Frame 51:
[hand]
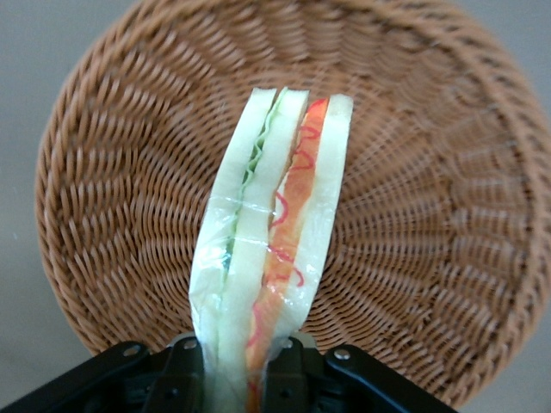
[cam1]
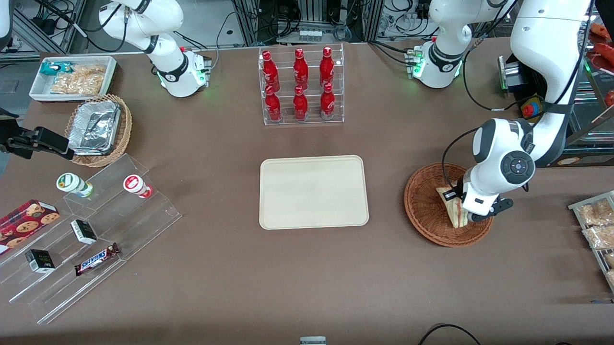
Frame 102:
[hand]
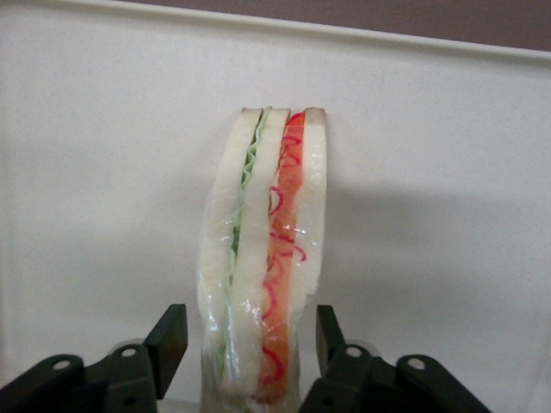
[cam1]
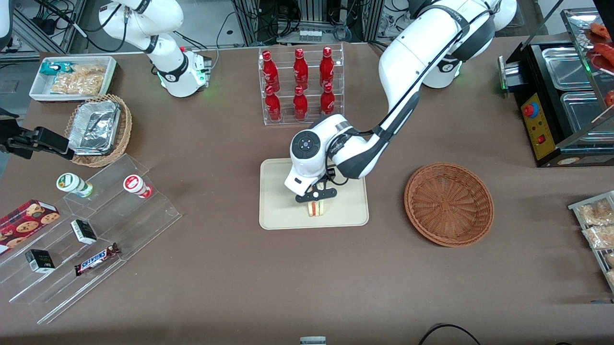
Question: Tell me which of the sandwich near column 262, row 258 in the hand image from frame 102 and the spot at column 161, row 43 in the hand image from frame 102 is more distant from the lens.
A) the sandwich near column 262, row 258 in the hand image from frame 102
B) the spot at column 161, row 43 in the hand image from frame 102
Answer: B) the spot at column 161, row 43 in the hand image from frame 102

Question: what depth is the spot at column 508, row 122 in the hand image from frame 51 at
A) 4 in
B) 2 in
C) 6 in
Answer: C) 6 in

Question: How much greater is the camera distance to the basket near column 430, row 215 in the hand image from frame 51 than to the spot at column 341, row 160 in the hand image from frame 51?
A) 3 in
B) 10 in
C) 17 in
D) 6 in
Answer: A) 3 in

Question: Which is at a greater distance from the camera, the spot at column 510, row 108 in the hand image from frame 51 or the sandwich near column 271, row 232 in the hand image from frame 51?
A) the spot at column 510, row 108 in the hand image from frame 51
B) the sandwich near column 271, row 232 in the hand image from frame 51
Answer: A) the spot at column 510, row 108 in the hand image from frame 51

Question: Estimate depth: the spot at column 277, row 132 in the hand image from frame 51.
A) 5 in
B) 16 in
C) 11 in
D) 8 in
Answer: A) 5 in

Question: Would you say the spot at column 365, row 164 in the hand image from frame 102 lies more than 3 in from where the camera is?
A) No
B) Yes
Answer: B) Yes

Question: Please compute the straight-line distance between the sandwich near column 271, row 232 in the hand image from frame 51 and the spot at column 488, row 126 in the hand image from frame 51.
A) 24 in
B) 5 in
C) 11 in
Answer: B) 5 in

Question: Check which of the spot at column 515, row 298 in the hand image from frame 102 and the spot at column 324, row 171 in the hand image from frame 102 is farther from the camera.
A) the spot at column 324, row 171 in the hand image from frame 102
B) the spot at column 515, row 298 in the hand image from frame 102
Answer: B) the spot at column 515, row 298 in the hand image from frame 102

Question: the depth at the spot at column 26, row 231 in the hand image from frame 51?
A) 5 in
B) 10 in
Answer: B) 10 in

